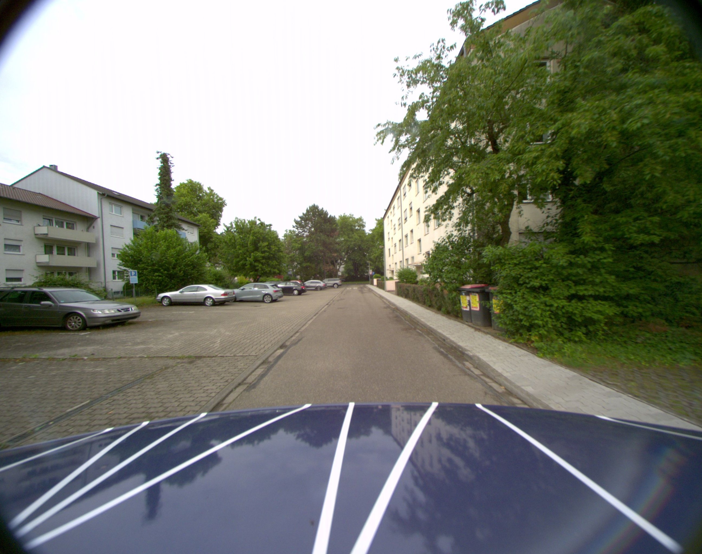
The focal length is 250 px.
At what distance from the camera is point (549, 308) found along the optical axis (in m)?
4.42

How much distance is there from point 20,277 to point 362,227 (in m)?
62.9

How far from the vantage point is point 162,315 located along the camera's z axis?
41.6 feet

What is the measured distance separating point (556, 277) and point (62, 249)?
41.5 meters

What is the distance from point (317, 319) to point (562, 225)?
8331 millimetres

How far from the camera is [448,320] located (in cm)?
813

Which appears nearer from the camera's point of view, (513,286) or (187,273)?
(513,286)

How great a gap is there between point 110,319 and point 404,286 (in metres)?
13.7

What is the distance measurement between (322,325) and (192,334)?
13.9ft

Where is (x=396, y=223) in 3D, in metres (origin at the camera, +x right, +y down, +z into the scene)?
(6.16, -7.86, 34.61)

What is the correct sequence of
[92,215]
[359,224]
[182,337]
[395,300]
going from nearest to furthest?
[182,337] → [395,300] → [92,215] → [359,224]

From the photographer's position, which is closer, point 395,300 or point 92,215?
point 395,300

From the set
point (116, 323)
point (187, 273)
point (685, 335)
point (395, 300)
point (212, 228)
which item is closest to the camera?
point (685, 335)

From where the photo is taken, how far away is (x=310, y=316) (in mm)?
10978

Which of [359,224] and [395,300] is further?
[359,224]

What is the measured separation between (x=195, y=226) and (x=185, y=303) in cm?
3753

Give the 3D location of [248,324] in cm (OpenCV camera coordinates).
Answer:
(-408, 176, 969)

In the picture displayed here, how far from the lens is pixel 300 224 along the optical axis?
45.8 meters

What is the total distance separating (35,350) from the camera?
6344mm

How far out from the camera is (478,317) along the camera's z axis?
623 cm

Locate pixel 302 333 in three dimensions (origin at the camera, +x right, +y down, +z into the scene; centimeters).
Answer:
(-159, 170, 786)

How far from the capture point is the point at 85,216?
2733 centimetres

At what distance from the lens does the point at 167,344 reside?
22.1 ft
